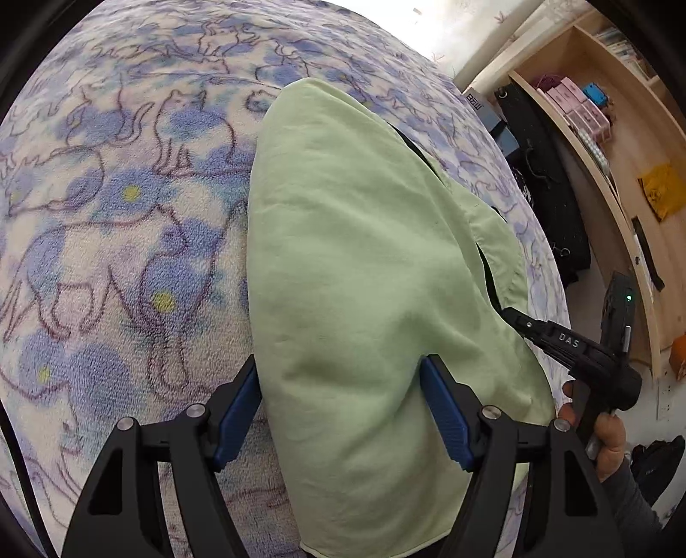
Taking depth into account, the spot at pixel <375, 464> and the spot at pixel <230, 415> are 6.0 centimeters apart.
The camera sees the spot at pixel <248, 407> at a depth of 9.0 centimeters.
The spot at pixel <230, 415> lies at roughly 7.4 centimeters from the camera.
